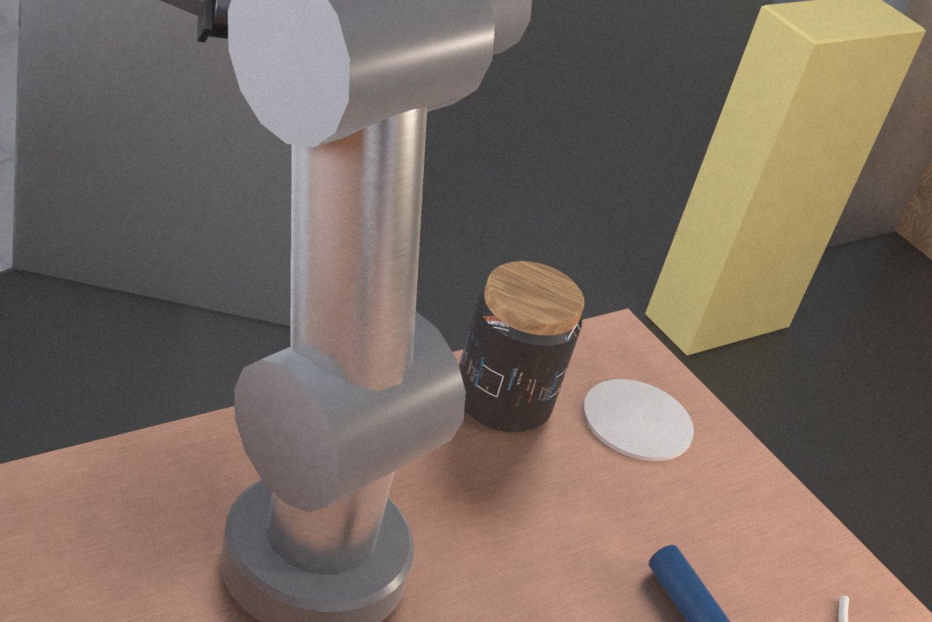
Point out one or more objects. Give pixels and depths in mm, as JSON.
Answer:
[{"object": "jar", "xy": [520, 345], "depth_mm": 1013}]

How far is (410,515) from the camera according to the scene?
0.98 m

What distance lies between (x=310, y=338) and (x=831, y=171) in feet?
5.14

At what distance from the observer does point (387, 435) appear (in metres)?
0.80

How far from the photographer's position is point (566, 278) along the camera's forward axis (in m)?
1.05

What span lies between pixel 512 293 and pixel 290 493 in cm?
27.5

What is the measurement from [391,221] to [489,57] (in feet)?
0.33

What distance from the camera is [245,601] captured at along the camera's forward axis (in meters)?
0.87

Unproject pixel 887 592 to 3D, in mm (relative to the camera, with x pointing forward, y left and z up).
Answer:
(1024, -313, -208)

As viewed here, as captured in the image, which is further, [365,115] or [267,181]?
[267,181]

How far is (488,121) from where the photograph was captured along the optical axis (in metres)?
2.77

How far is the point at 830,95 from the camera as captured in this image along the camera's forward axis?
2045 millimetres

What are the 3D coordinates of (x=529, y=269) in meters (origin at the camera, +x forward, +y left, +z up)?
(1.050, -0.048, 0.032)

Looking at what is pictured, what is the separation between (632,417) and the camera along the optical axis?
111.2 centimetres

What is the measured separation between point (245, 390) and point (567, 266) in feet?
5.39

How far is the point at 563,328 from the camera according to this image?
1014 millimetres

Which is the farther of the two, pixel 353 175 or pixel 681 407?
pixel 681 407

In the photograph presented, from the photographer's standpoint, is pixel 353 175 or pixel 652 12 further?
pixel 652 12
